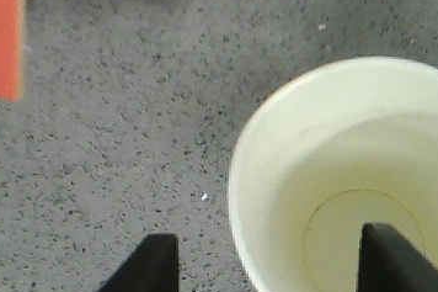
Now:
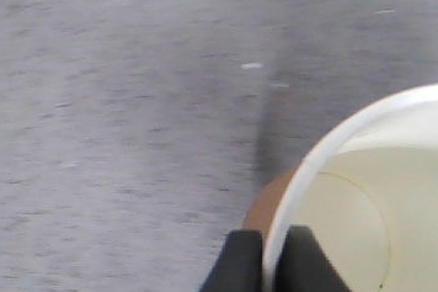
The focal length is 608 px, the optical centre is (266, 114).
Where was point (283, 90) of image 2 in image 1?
hidden
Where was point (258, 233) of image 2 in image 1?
on the gripper
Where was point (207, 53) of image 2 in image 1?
hidden
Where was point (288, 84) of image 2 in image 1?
hidden
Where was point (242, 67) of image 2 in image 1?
hidden
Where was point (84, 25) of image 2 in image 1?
[216, 72]
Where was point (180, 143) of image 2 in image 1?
hidden
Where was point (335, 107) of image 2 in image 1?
out of view
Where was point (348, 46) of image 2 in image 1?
out of view
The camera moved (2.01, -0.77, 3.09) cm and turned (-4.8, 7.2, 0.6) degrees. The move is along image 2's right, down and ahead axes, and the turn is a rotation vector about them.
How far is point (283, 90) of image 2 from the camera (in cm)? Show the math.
In image 1: hidden, so can't triangulate
Depth by eye: about 30.4 cm
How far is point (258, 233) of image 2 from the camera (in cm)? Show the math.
In image 1: it moves with the camera, so can't triangulate
Depth by eye: about 11.4 cm
